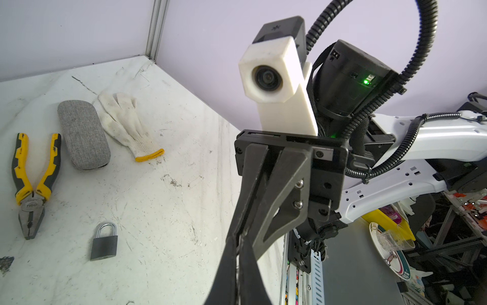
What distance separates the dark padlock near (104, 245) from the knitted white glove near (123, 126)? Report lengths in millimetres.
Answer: 249 mm.
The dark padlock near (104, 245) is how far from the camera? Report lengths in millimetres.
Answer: 268 mm.
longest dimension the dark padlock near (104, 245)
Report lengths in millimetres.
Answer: 54 mm.
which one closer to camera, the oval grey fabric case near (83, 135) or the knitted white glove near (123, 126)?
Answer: The oval grey fabric case.
